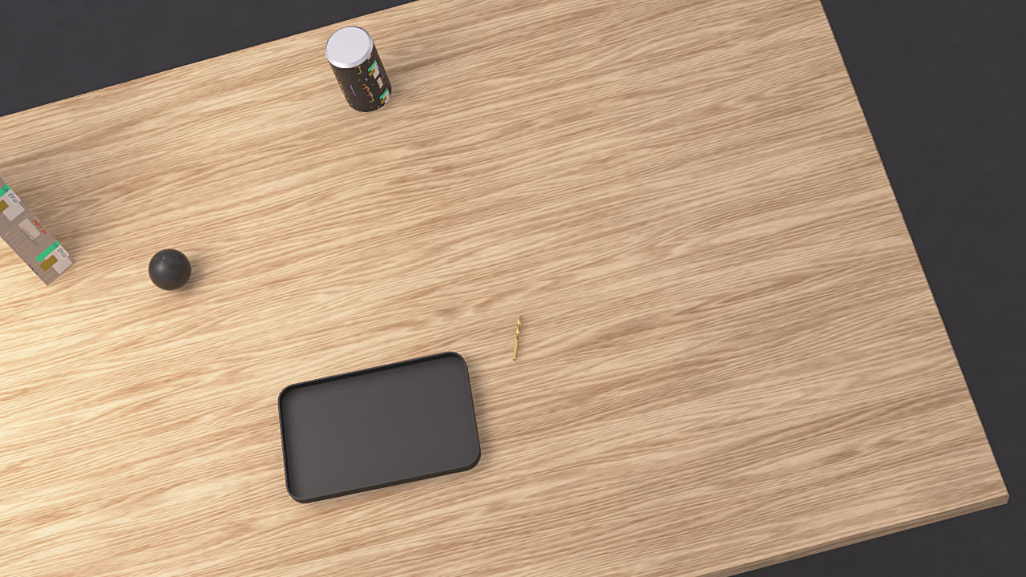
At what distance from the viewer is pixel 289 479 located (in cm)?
207.7

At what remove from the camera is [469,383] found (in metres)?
2.087

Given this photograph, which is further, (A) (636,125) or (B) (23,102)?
(B) (23,102)

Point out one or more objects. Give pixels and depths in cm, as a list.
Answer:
- ball [169, 269]: 217.8 cm
- can [358, 69]: 220.0 cm

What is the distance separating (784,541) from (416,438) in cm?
47.2

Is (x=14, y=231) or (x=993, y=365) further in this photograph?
(x=993, y=365)

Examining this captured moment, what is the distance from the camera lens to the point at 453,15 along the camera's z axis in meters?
2.346

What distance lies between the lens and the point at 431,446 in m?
2.066

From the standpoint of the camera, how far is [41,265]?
221.9cm

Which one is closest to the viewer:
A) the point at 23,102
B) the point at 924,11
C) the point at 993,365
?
the point at 993,365

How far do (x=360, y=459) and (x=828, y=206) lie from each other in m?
0.681

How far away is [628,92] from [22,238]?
0.827m

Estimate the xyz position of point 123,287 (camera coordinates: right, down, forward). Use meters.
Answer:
(-0.529, -0.002, 2.239)

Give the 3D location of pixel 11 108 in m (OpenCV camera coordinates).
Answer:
(-0.978, -0.351, 3.220)

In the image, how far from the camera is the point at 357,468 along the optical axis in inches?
81.46

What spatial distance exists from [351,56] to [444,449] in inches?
21.32

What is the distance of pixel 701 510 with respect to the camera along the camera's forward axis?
77.97 inches

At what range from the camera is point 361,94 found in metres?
2.253
